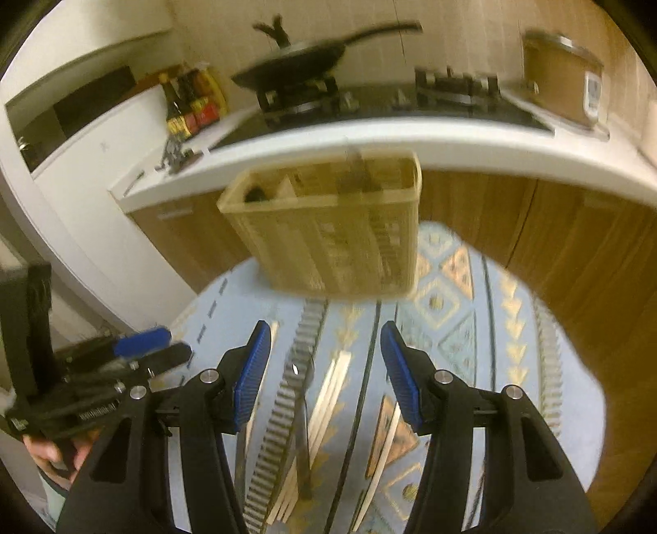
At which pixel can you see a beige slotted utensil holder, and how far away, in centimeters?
[329,230], 21.4 centimeters

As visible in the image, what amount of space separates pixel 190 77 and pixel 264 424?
3.278 feet

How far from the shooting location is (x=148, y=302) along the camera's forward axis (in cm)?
66.4

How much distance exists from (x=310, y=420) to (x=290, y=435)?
27mm

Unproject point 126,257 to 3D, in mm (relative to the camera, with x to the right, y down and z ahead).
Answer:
(-600, -30, 581)

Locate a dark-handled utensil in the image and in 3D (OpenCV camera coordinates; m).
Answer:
(303,419), at (-0.025, 0.154, 0.223)

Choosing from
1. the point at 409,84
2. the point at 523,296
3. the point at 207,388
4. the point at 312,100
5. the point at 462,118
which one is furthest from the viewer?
the point at 409,84

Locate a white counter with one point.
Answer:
(452, 144)

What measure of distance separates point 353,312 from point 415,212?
0.15m

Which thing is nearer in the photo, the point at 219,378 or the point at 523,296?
the point at 219,378

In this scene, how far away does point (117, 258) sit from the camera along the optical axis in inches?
21.50

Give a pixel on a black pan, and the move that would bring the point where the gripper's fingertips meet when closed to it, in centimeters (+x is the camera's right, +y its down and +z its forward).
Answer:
(296, 62), offset (-6.7, -47.3, 27.5)

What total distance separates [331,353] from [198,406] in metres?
0.21

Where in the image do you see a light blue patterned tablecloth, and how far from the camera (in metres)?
[452, 296], 0.266 metres

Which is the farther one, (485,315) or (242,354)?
(485,315)

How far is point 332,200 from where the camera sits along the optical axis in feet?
0.62

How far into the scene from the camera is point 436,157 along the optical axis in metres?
0.33

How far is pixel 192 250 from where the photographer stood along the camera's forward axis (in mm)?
658

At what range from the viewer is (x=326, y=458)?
192 millimetres

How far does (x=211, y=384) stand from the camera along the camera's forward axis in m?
0.07

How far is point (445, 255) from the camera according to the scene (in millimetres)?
304

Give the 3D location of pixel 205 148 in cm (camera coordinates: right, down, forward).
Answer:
(-30.2, -29.3, 52.4)
